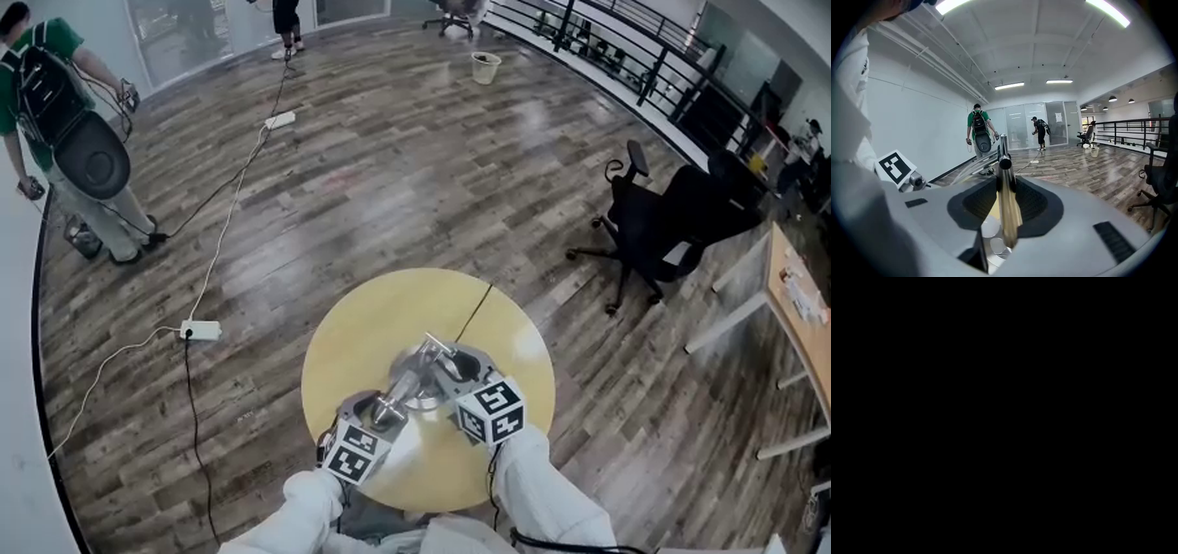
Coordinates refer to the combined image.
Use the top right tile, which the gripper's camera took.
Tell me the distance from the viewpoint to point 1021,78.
365.4 cm.
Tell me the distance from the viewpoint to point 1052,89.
378.2 cm.
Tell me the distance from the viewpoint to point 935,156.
172.6 cm.
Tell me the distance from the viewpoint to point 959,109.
286.0 cm.
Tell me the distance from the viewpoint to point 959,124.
278.3 cm.
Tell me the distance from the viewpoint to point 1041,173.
165.5 cm.
